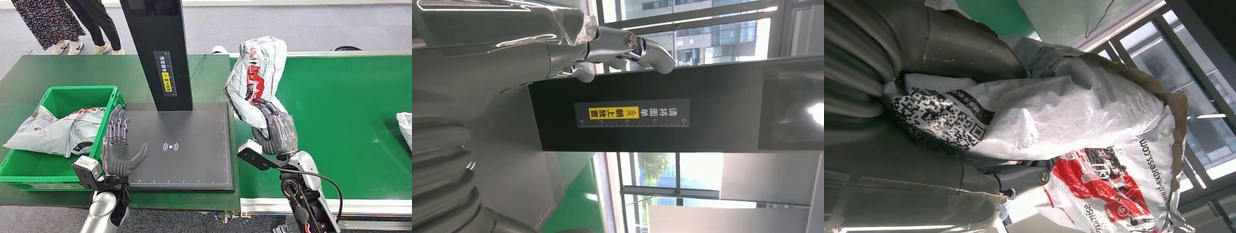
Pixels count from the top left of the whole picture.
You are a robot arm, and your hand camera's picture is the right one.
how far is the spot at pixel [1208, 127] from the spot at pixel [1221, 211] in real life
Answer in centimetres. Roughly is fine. 91 cm
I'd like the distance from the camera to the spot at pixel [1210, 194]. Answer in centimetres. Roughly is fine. 228 cm
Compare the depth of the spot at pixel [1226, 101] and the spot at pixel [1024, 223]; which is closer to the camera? The spot at pixel [1226, 101]
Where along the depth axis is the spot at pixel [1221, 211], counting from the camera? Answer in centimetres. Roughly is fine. 223 cm
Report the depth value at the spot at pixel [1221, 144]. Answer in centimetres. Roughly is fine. 232 cm
